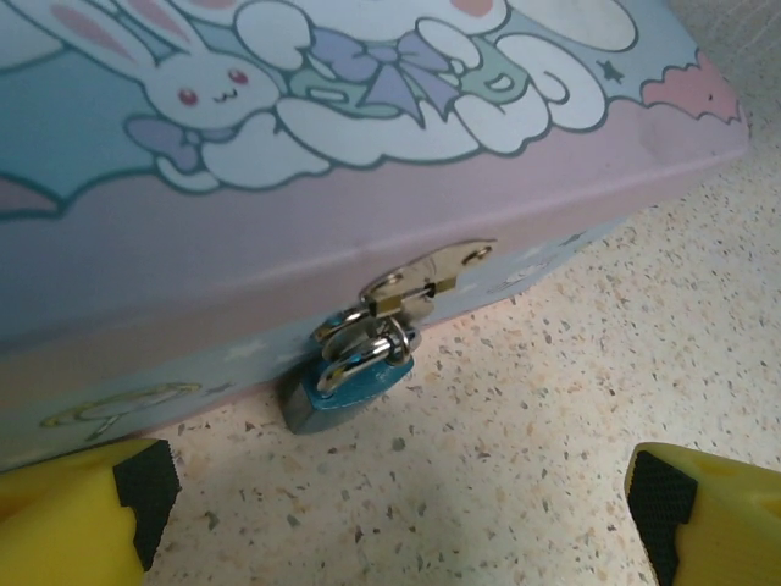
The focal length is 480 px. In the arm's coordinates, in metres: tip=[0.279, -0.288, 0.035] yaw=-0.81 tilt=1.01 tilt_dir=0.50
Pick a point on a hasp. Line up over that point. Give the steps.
Hasp: at (421, 283)
Going straight down, the gripper lands at: (358, 480)
Gap right in the image ≈ -0.010 m, after correcting for the viewing angle (in raw pixels, the point is right of the landing spot)
Gap up in the image ≈ 0.022 m
Image right, in the arm's axes = (cos(yaw), sin(yaw)) = (cos(-0.81), sin(-0.81)) = (0.689, -0.724)
Image up, in the arm's axes = (-sin(yaw), cos(yaw)) = (0.724, 0.689)
Move = gap right × image right + gap up × image up = -0.010 × (0.689, -0.724) + 0.022 × (0.724, 0.689) = (0.009, 0.022) m
Goal = tip + move = (0.279, -0.288) + (0.009, 0.022) = (0.288, -0.266) m
Length of the move = √(0.009² + 0.022²) = 0.024 m
Lined up already (within 0.02 m)? 0.024 ≥ 0.02, so no
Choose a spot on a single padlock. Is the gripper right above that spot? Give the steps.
Single padlock: at (348, 385)
Going straight down, the gripper lands at: (358, 480)
Gap right in the image ≈ -0.011 m
Gap up in the image ≈ 0.015 m
Image right, in the arm's axes = (cos(yaw), sin(yaw)) = (cos(-0.81), sin(-0.81)) = (0.689, -0.724)
Image up, in the arm's axes = (-sin(yaw), cos(yaw)) = (0.724, 0.689)
Move = gap right × image right + gap up × image up = -0.011 × (0.689, -0.724) + 0.015 × (0.724, 0.689) = (0.003, 0.018) m
Goal = tip + move = (0.279, -0.288) + (0.003, 0.018) = (0.282, -0.270) m
Length of the move = √(0.003² + 0.018²) = 0.018 m
Lined up (within 0.02 m)? 0.018 < 0.02, so yes
